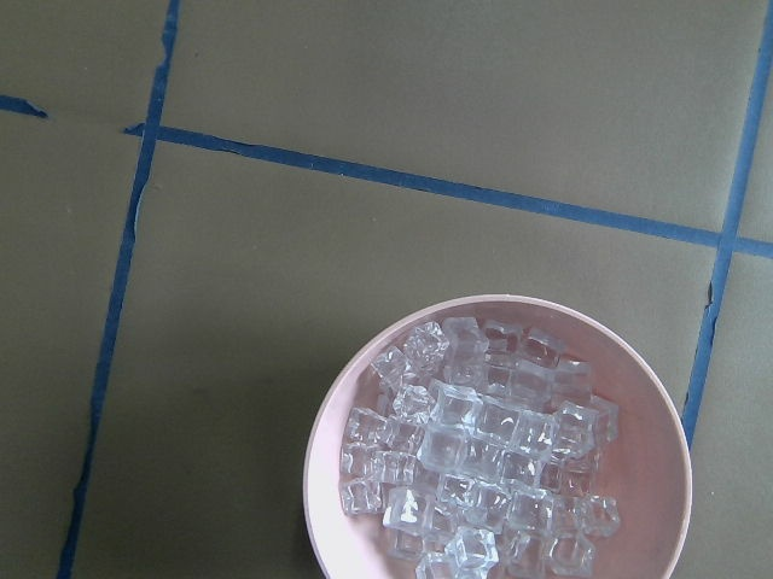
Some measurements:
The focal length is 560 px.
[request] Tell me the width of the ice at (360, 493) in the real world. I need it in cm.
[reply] 2.3cm
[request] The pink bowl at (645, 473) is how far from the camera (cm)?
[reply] 32.0cm
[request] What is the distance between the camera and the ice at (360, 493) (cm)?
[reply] 34.0cm
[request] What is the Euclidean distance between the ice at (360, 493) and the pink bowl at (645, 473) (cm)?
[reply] 16.7cm
